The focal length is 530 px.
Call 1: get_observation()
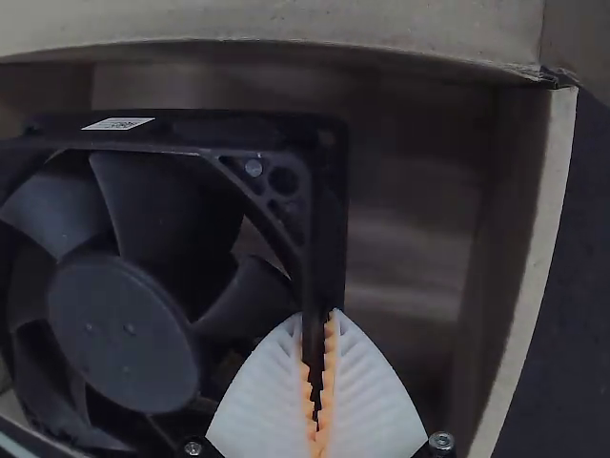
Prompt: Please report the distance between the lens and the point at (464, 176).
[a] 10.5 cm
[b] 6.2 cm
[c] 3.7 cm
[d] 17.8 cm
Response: d

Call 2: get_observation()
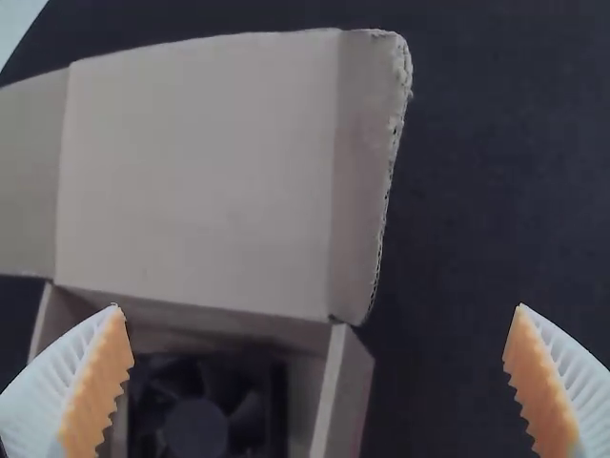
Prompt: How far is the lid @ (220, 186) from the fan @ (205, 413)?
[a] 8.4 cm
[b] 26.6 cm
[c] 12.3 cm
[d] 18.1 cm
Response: c

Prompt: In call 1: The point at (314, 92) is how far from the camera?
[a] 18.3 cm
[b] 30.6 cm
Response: a

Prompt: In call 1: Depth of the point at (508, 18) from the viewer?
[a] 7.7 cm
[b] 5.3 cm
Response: a

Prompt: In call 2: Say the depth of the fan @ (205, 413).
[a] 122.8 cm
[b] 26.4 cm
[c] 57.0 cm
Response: b

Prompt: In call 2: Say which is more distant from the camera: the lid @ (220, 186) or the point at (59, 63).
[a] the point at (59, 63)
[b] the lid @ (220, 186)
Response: a

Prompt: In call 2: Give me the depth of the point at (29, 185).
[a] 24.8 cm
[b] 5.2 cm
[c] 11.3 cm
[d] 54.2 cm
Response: a

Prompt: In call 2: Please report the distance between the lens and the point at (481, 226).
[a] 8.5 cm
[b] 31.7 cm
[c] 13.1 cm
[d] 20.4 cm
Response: b

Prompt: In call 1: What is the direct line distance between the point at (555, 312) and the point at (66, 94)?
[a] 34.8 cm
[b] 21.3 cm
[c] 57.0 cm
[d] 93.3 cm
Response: b

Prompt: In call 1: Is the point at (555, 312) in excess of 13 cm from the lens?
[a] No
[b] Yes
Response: b

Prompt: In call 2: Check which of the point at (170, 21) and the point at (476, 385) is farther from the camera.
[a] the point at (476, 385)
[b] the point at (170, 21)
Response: b

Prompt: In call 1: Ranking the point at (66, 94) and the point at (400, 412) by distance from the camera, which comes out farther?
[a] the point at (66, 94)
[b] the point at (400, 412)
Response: a

